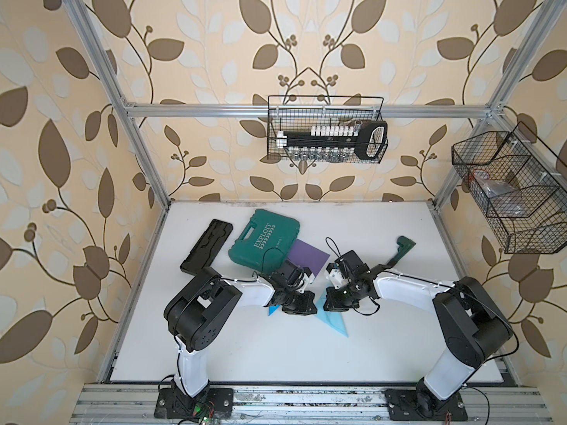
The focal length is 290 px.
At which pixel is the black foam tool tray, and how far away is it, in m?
(201, 257), 1.036 m
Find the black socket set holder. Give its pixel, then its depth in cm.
(365, 139), 85.6 cm
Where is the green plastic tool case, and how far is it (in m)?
(266, 243), 1.036 m
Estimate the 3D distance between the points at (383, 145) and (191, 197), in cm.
82.2
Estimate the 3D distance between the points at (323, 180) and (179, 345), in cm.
85.8
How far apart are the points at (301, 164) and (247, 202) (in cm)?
29.1
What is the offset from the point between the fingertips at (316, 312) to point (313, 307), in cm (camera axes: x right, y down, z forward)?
-1.0, -1.8, -1.5
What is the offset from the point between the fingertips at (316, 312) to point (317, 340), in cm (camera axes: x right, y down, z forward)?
0.1, 8.6, -1.1
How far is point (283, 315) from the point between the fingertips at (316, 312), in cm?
11.0
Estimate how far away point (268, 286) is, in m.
0.680
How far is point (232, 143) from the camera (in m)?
1.053
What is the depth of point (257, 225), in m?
1.095
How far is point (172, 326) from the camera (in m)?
0.517
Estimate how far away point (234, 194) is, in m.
1.243
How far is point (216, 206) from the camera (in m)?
1.232
